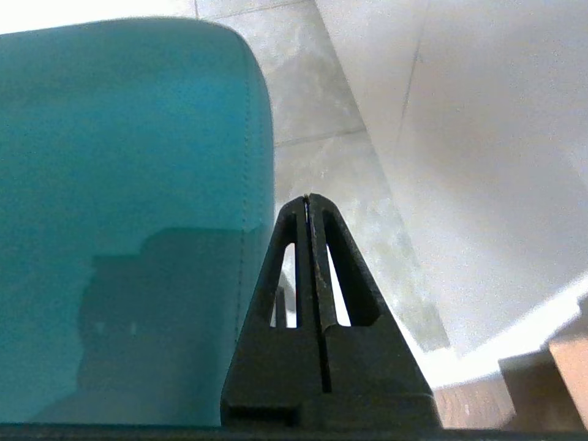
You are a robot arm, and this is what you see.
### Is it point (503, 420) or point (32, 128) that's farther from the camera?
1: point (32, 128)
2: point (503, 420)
2

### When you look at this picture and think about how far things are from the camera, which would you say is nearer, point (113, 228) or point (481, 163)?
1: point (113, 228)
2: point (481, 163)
1

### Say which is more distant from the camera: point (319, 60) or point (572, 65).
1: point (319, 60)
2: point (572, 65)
1

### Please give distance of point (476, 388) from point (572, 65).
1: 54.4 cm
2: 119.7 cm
1

